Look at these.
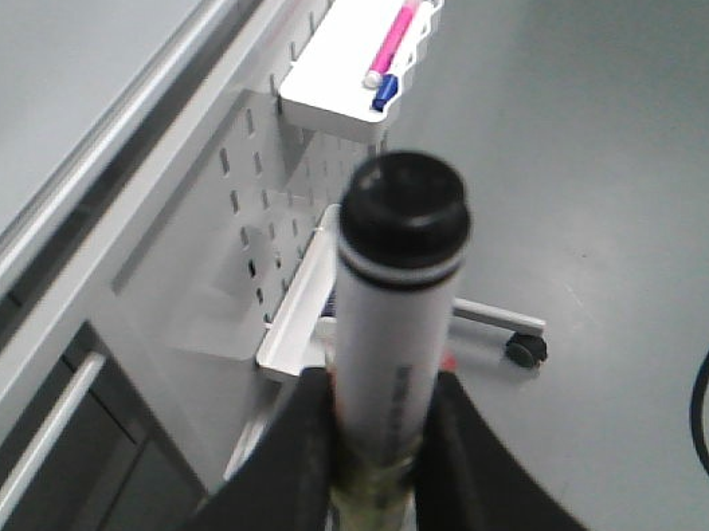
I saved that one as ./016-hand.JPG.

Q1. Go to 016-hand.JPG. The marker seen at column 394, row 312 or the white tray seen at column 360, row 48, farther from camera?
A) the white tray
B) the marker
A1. A) the white tray

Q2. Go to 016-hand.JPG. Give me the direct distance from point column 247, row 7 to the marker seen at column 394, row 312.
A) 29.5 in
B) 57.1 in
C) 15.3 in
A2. C) 15.3 in

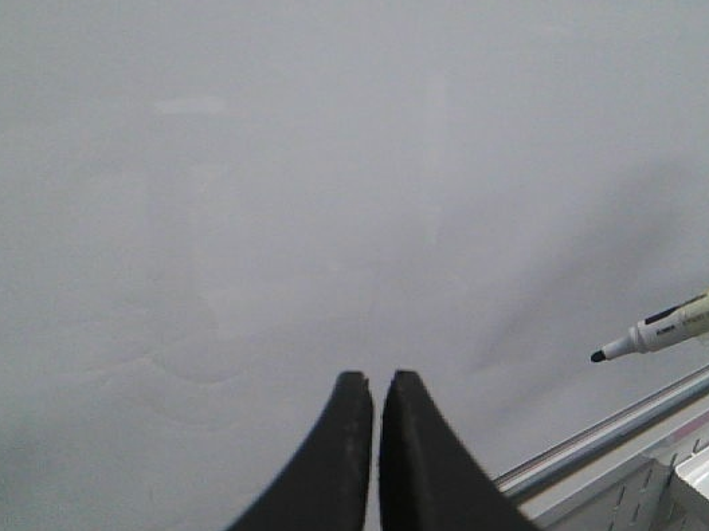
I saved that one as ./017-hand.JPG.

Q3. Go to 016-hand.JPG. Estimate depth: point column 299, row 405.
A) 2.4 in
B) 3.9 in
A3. B) 3.9 in

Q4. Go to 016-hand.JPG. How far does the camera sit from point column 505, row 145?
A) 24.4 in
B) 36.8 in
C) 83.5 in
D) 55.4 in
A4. D) 55.4 in

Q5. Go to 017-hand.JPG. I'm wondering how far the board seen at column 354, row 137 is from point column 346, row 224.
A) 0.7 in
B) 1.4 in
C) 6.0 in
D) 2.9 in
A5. B) 1.4 in

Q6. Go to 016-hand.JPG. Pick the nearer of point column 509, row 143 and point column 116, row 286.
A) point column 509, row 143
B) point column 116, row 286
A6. B) point column 116, row 286

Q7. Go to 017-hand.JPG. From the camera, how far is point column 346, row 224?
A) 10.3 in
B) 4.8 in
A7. A) 10.3 in

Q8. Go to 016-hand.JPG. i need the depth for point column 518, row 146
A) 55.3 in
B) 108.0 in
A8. A) 55.3 in

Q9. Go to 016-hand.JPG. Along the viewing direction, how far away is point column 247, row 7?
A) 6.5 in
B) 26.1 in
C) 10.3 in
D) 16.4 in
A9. D) 16.4 in

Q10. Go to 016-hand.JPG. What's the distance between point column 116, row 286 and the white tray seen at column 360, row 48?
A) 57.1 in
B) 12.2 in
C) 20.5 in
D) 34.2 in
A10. B) 12.2 in

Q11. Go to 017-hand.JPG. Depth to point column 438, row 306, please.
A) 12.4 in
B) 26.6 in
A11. A) 12.4 in

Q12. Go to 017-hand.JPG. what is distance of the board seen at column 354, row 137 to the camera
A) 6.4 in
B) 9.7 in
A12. B) 9.7 in

